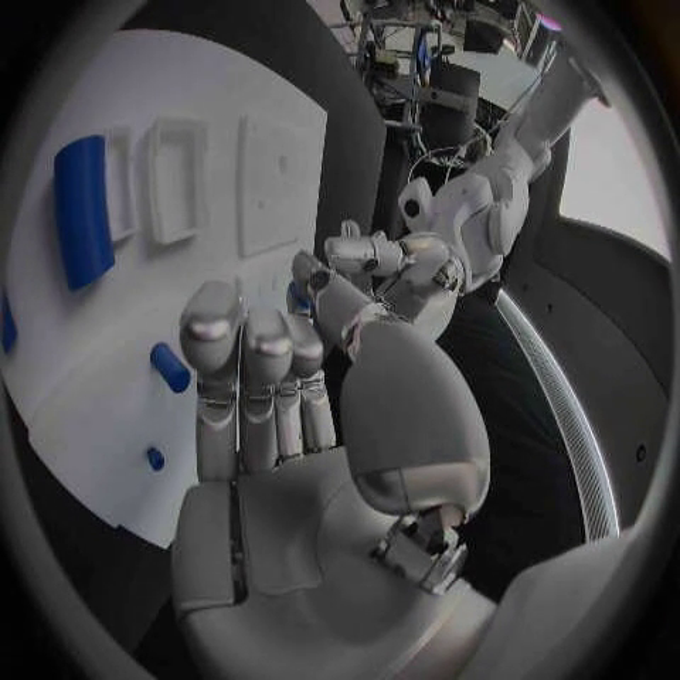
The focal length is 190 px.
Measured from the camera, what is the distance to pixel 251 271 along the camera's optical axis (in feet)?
0.653

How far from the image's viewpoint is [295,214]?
235 mm

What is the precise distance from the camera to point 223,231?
0.149 m

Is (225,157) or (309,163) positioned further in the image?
(309,163)

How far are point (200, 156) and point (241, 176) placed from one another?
47 mm

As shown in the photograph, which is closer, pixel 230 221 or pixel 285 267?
pixel 230 221

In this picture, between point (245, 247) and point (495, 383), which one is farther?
point (495, 383)

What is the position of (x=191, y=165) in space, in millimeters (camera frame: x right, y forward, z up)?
(-110, 99, 107)

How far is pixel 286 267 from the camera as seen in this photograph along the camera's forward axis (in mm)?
258

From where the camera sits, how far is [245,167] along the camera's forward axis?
142 millimetres

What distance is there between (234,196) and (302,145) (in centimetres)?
11.5

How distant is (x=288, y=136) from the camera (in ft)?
0.554

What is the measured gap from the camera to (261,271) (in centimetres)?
21.4

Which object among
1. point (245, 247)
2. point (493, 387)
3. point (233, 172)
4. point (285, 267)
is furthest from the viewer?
point (493, 387)

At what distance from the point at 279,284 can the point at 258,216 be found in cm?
8.9

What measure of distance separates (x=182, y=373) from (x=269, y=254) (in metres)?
0.154

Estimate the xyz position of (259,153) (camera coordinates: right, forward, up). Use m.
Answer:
(-0.075, 0.148, 0.147)

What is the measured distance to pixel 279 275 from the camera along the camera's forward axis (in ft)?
0.819

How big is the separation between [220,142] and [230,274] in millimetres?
101

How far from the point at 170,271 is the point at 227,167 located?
8.6 centimetres

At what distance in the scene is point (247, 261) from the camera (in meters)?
0.189

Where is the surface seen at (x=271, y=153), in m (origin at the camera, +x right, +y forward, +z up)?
(-0.068, 0.160, 0.155)

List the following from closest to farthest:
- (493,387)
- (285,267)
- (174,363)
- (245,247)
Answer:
(174,363), (245,247), (285,267), (493,387)
